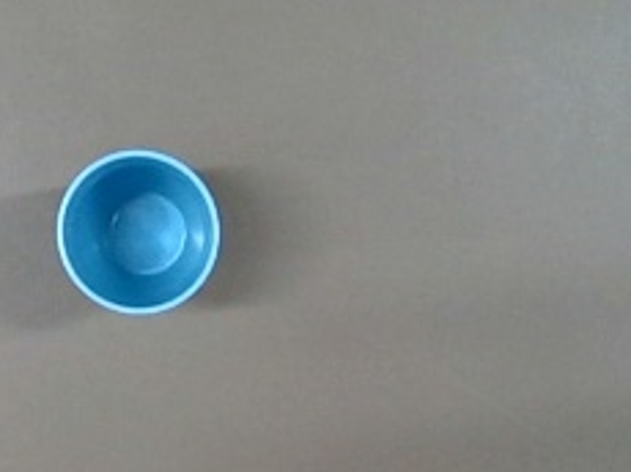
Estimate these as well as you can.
The blue cup near (135,212) is approximately 8.3 cm in width.
The camera sees the blue cup near (135,212) at a depth of 60.1 cm.
